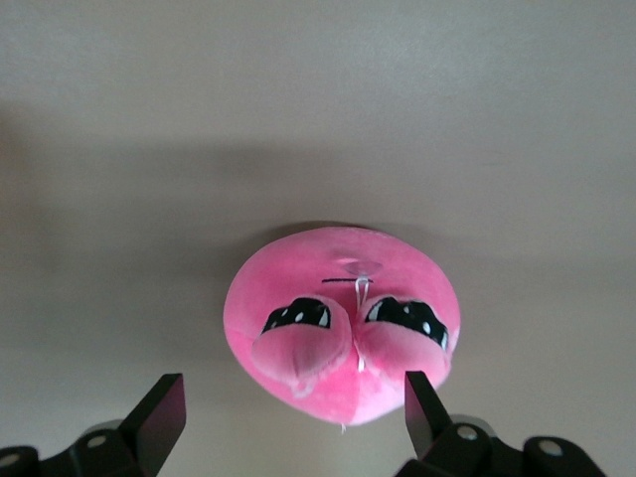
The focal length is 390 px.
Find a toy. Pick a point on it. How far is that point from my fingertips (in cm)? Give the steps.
Where the fingertips would meet: at (295, 380), depth ≈ 16.4 cm
Toy: at (336, 310), depth ≈ 22.2 cm
Ahead = object depth - fingertip depth = 22.2 - 16.4 = 5.8 cm
Right of the fingertips ≈ 2.0 cm
Down from the fingertips ≈ -1.9 cm
Distance = √(ahead² + right² + down²) = √(5.8² + 2.0² + (-1.9)²) = 6.4 cm
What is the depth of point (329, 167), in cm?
34.5
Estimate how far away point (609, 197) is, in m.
0.346
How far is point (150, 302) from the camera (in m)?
0.394
